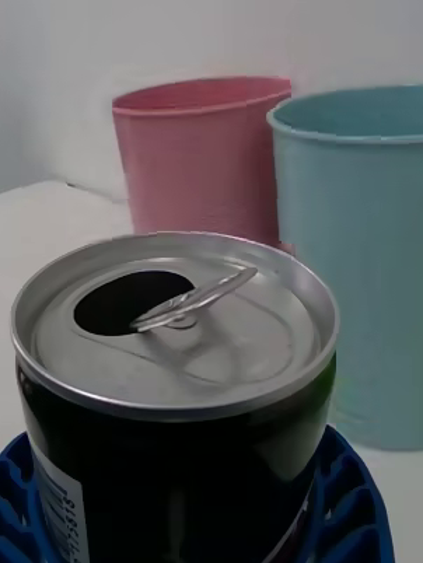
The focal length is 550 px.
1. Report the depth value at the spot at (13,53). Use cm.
96.6 cm
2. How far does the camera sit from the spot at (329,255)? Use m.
0.345 m
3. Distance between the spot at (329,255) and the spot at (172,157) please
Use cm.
15.7 cm
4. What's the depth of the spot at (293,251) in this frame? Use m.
0.371 m
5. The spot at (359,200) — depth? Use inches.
12.4 in
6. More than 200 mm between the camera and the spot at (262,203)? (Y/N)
Y
